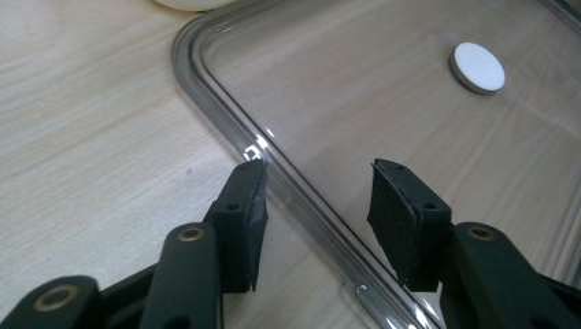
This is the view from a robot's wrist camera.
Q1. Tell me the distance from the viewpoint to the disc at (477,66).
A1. The disc at (477,66) appears at a camera distance of 17.5 centimetres.

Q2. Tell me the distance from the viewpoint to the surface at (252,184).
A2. The surface at (252,184) appears at a camera distance of 8.0 centimetres.

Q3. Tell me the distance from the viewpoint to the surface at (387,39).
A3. The surface at (387,39) appears at a camera distance of 17.1 centimetres.

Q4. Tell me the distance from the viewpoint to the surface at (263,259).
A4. The surface at (263,259) appears at a camera distance of 10.3 centimetres.

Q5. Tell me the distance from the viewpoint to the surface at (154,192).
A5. The surface at (154,192) appears at a camera distance of 10.2 centimetres.

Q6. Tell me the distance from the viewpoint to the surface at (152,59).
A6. The surface at (152,59) appears at a camera distance of 12.2 centimetres.

